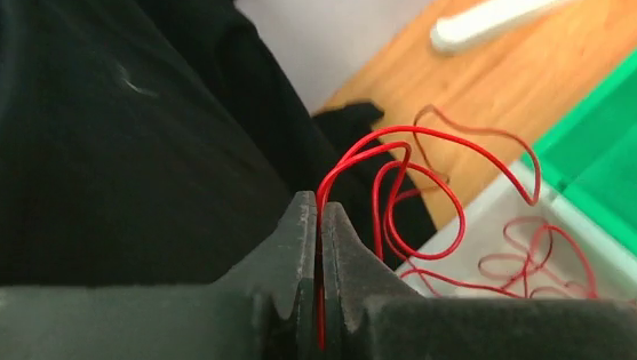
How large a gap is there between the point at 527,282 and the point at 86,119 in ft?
1.093

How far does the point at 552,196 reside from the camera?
1.045 feet

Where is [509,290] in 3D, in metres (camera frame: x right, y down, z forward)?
(0.147, 0.085, 0.384)

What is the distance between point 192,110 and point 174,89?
0.016m

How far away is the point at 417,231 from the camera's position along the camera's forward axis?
0.439 m

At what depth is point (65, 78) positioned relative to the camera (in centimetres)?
17.0

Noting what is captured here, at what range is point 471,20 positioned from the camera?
0.471 metres

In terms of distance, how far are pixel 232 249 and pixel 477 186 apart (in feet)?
0.908

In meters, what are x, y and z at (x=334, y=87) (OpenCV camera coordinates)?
(0.018, -0.105, 0.554)

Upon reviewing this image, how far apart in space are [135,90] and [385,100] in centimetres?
34.4

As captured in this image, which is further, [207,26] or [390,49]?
[390,49]

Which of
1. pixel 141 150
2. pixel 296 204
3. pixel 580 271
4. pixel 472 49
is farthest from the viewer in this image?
pixel 472 49

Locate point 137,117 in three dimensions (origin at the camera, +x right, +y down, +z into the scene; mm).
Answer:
(-73, -26, 199)

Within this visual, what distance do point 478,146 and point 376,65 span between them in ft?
0.557

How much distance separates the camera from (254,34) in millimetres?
376

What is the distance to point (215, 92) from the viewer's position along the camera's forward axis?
1.173 feet

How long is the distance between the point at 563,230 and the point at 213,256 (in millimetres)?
254

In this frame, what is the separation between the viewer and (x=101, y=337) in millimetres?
33

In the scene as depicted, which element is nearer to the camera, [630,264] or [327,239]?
[327,239]

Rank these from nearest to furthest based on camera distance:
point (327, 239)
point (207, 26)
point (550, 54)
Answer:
point (327, 239)
point (207, 26)
point (550, 54)

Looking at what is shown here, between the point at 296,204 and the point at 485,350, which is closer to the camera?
the point at 485,350

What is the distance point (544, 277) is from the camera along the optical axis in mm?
373

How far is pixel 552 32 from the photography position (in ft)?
1.465
